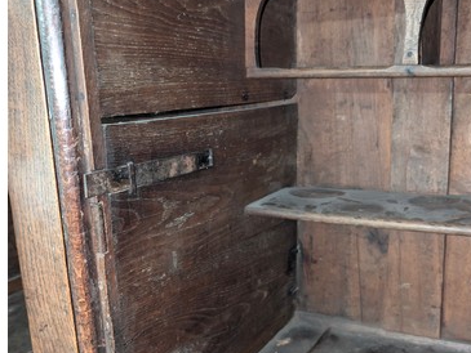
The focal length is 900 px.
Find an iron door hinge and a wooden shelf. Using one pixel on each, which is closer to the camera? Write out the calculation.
Iron door hinge: at (143, 173), depth ≈ 103.4 cm
Wooden shelf: at (382, 210), depth ≈ 121.8 cm
Comparison: 103.4 < 121.8
Answer: iron door hinge
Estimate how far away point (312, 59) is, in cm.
134.0
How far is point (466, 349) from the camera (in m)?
1.348
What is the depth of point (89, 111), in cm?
96.9
